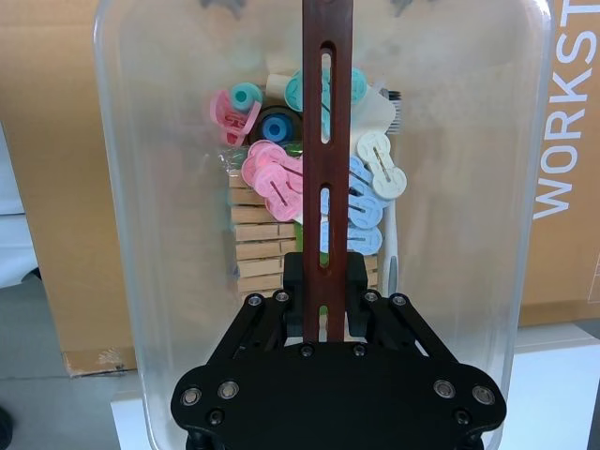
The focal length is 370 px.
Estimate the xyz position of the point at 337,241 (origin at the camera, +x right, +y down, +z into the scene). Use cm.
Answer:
(1.7, 0.7, 16.1)

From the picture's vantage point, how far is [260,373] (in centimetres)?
11.5

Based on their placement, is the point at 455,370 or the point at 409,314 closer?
the point at 455,370

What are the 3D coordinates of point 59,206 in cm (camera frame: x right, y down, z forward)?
(-20.7, -1.6, 31.7)

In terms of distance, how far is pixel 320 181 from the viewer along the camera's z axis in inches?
6.12

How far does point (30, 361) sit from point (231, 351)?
3.367ft

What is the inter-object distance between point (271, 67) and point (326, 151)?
154 millimetres

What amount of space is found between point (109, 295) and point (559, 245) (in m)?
0.456

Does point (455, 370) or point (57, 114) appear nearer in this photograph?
point (455, 370)

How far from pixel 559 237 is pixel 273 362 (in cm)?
38.4

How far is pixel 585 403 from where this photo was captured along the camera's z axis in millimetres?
404

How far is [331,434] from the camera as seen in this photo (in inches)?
3.81

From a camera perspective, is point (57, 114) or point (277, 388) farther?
point (57, 114)

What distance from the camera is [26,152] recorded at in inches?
11.86

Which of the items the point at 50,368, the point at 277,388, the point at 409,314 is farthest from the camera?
the point at 50,368

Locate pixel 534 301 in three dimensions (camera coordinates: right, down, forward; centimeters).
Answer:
(26.0, 8.3, 40.1)

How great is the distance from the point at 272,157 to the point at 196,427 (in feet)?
0.587

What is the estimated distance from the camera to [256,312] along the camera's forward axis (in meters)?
0.149

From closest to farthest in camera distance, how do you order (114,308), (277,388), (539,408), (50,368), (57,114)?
(277,388) → (57,114) → (114,308) → (539,408) → (50,368)

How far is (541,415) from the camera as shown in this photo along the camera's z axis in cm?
40.3

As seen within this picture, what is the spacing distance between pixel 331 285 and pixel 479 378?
0.070 metres

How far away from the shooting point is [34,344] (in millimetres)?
879

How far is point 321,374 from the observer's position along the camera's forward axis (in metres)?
0.114
